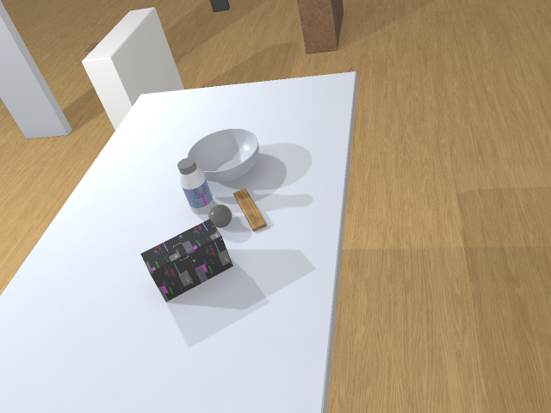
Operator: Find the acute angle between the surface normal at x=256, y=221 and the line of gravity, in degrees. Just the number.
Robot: 1
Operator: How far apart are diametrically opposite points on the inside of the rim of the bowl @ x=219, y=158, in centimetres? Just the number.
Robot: 13.4
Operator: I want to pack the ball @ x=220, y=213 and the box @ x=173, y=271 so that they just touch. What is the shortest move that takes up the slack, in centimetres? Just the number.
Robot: 3.9
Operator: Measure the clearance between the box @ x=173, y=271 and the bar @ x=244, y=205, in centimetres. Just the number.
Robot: 6.0
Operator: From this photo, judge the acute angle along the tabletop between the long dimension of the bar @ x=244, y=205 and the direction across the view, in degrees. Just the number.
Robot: 69
